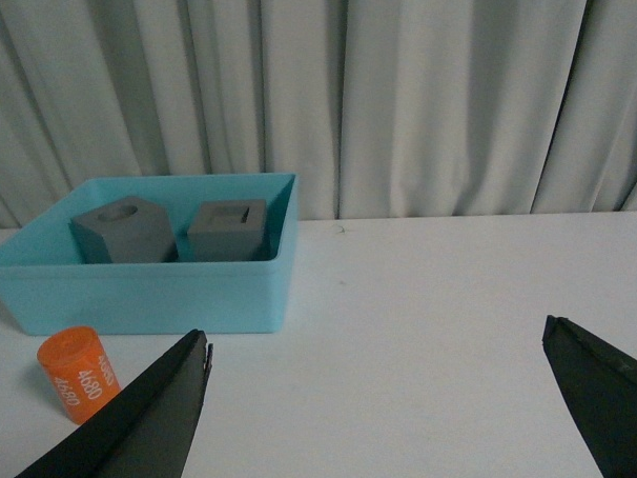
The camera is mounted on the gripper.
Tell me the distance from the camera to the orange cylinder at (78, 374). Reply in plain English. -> Depth: 0.349 m.
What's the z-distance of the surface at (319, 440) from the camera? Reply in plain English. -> The depth is 0.362 m.
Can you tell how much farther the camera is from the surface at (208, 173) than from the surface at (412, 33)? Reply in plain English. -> The surface at (208, 173) is 0.130 m farther back.
